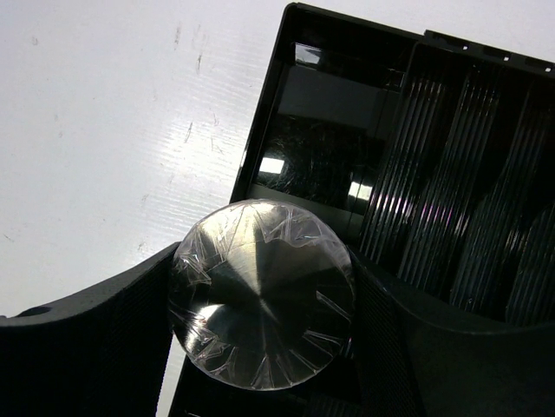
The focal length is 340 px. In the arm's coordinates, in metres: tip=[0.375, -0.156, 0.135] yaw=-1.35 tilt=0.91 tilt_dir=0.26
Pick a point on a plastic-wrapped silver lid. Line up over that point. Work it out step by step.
Plastic-wrapped silver lid: at (263, 291)
Going straight down, the gripper lands at: (262, 251)
Error right in the picture ≈ 0.004 m
Error up in the picture ≈ -0.010 m
Picture right, in the arm's axes = (cos(yaw), sin(yaw)) = (cos(-1.35), sin(-1.35)) = (0.219, -0.976)
Picture up, in the arm's axes = (-sin(yaw), cos(yaw)) = (0.976, 0.219)
Move = error right × picture right + error up × picture up = 0.004 × (0.219, -0.976) + (-0.010) × (0.976, 0.219) = (-0.009, -0.006) m
Target = tip + move = (0.375, -0.156) + (-0.009, -0.006) = (0.366, -0.162) m
Distance to move = √((-0.009)² + (-0.006)²) = 0.011 m
Already lined up (within 0.02 m)? 0.011 < 0.02, so yes
